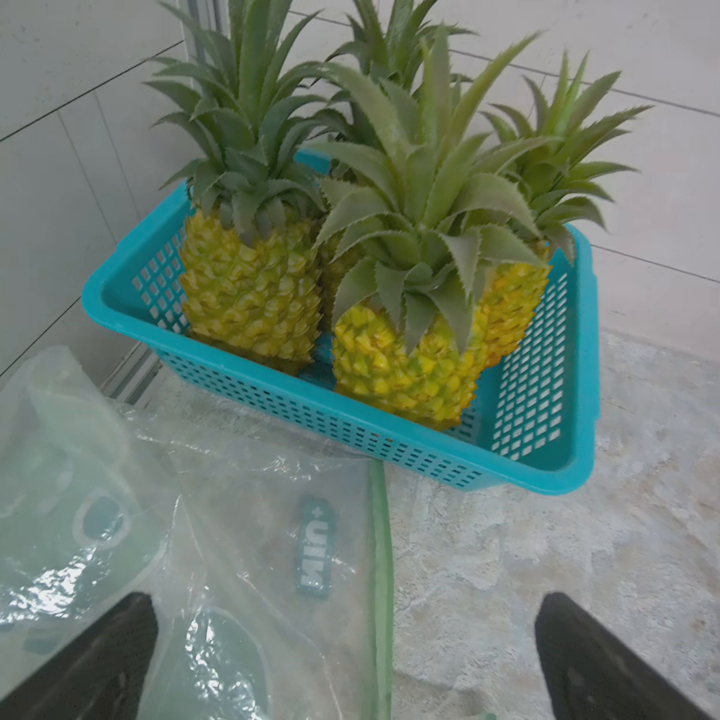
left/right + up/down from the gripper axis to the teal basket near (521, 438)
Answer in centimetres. It's 13 centimetres to the right and 8 centimetres down.
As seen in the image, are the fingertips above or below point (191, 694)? The fingertips appear above point (191, 694) in the image.
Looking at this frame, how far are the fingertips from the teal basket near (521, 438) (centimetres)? About 24 centimetres from the teal basket near (521, 438).
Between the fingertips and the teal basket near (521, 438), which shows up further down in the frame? In the frame, the fingertips appear further down.
